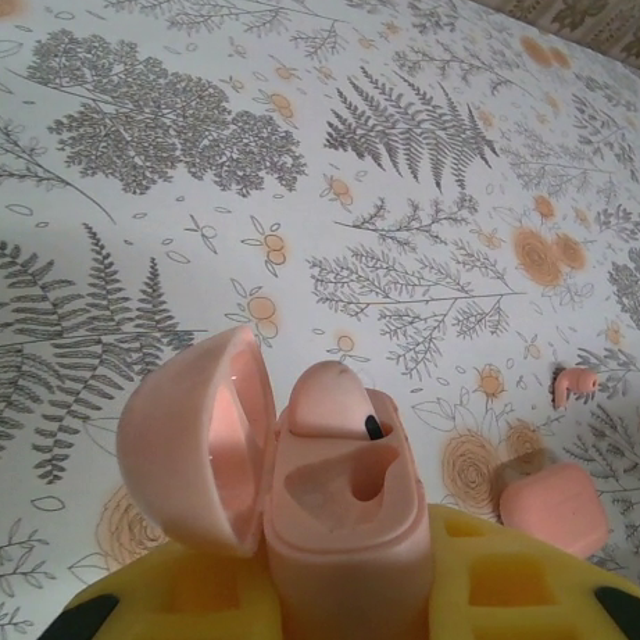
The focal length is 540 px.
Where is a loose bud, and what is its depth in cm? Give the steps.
Pixel: (574, 386)
Endpoints: (553, 388), (597, 388)
Apparent span = 597 - 553 = 44 px
Real span ≈ 2.4 cm
Distance from the camera = focal length * real span / apparent span = 540 * 2.4 / 44 = 29.5 cm
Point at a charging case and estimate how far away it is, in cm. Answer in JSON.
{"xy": [344, 506], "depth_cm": 7.1}
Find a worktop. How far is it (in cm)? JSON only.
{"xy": [106, 249], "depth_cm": 21.4}
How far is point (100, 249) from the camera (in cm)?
21.3
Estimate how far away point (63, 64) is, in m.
0.240
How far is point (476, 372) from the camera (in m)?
0.292
